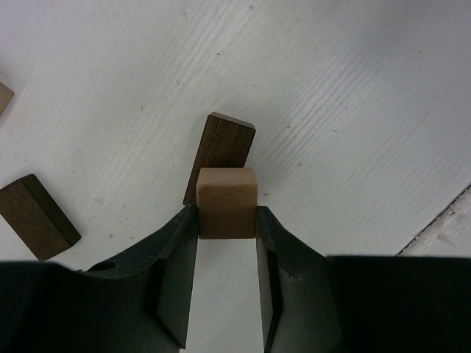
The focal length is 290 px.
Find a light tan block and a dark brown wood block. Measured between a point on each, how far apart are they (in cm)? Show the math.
Light tan block: at (226, 190), depth: about 14.0 cm
Dark brown wood block: at (28, 207), depth: about 20.1 cm
Difference in the image plane: about 14.4 cm
Depth difference = 20.1 - 14.0 = 6.1 cm
Distance = sqrt(difference in the image plane^2 + depth difference^2) = sqrt(14.4^2 + 6.1^2) = 15.6 cm
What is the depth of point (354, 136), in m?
0.201
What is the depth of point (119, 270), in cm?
6.7
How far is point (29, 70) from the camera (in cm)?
18.8
